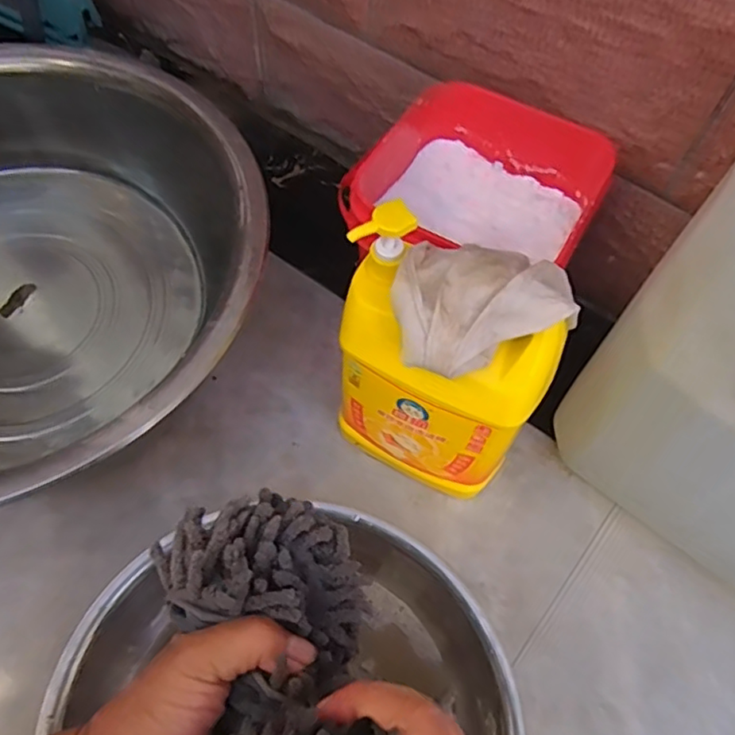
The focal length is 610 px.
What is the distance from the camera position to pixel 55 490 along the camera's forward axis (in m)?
0.666

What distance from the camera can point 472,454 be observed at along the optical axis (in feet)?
1.942

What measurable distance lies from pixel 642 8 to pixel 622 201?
20.0 centimetres

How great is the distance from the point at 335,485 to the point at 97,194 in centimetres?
46.6

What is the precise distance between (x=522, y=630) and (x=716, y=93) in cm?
54.3

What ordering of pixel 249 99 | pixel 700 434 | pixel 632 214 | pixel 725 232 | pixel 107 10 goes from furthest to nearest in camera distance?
pixel 107 10, pixel 249 99, pixel 632 214, pixel 700 434, pixel 725 232

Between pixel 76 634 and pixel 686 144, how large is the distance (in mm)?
729

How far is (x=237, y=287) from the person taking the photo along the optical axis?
0.606m

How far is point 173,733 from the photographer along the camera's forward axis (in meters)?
0.225

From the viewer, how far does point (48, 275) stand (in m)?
0.718

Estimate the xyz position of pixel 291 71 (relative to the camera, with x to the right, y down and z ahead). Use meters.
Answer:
(-0.110, -0.411, 0.905)

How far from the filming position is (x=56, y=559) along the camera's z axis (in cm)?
62.9

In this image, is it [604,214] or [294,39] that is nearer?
[604,214]

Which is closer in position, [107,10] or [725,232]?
[725,232]

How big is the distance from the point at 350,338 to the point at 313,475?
0.218 m

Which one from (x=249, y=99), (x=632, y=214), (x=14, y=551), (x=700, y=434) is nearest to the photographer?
(x=700, y=434)

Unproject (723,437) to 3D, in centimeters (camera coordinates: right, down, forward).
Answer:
(27.6, 5.7, 48.3)

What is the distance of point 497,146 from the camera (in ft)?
2.479

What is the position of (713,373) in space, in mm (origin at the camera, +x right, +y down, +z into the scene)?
(252, 7, 459)

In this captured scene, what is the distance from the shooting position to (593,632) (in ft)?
2.058

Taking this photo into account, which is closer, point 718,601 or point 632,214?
point 718,601

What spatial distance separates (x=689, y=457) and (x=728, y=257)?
0.187 m

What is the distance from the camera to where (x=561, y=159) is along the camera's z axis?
717mm
